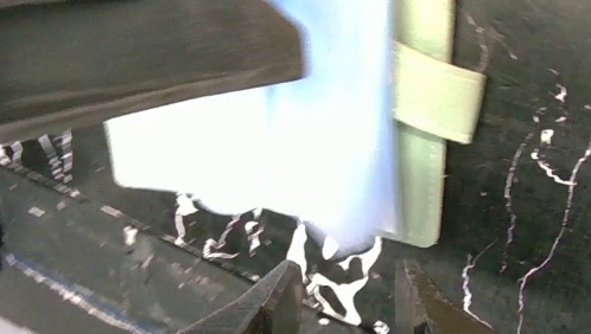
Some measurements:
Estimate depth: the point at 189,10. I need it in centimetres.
11.5 centimetres
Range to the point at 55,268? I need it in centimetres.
33.7 centimetres
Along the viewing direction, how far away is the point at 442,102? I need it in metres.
0.165 metres
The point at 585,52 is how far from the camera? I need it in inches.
5.6 inches
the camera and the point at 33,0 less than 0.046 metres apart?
no
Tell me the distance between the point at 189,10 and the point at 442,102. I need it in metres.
0.087 metres
